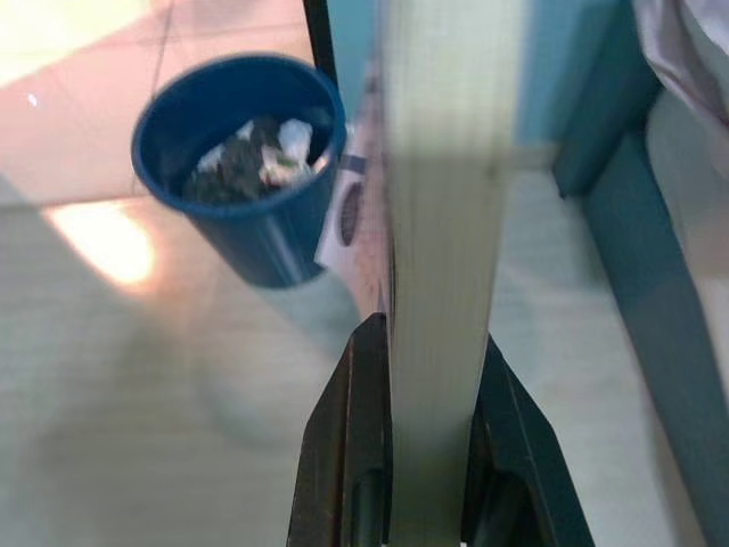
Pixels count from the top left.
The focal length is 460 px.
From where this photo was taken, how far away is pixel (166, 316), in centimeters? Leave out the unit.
80.1
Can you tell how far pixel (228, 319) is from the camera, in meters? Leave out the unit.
0.789
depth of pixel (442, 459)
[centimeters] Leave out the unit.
6.9
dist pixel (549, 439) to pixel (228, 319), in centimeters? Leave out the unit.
77.2
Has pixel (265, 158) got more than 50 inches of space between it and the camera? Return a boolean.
false
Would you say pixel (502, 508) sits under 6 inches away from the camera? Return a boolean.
true
